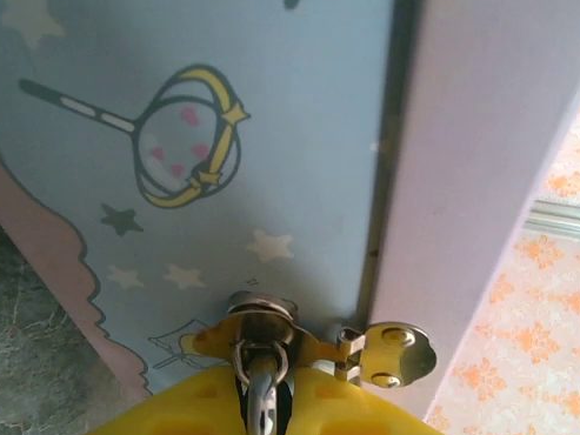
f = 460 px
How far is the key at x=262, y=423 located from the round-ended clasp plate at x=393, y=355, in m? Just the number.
0.026
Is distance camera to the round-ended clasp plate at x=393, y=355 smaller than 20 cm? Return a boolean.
true
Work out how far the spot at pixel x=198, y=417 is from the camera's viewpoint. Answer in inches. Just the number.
2.8
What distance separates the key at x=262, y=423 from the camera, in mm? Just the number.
68
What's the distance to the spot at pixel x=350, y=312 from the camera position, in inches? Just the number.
2.8
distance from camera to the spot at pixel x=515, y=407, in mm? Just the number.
622
